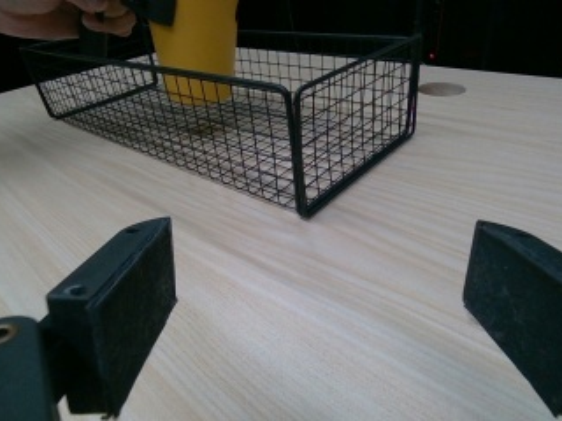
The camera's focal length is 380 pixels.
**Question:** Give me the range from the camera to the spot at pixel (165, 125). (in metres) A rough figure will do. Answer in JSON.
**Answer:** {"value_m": 0.38}

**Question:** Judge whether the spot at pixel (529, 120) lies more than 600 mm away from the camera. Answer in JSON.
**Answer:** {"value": false}

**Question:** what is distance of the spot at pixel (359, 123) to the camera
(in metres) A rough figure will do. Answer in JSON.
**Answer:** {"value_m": 0.34}

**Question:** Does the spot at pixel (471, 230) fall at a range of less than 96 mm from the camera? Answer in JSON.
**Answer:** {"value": false}

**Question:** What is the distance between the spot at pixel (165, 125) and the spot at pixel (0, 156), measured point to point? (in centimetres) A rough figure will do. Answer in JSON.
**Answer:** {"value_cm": 16}

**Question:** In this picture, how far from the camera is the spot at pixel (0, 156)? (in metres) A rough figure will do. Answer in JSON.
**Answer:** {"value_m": 0.36}

